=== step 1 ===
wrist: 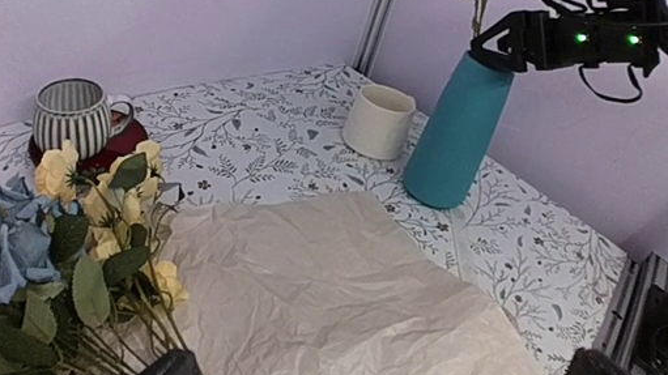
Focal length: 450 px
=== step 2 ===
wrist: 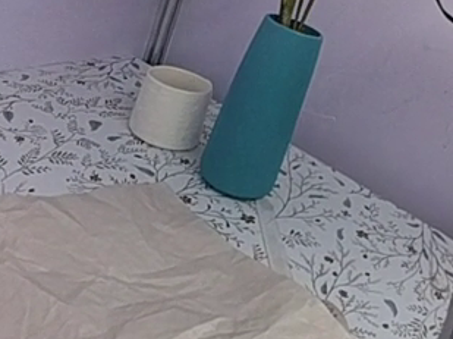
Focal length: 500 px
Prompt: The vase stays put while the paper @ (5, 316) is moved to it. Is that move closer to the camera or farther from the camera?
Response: farther

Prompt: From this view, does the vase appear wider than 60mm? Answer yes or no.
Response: yes

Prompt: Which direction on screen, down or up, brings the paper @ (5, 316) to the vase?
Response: up

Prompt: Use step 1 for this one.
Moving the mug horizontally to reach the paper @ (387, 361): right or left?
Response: right

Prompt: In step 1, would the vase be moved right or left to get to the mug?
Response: left

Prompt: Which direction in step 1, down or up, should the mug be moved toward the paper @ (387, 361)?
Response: down

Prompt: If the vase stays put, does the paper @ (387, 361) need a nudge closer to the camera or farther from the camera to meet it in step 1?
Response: farther

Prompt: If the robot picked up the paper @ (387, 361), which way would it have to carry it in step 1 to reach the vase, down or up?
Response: up

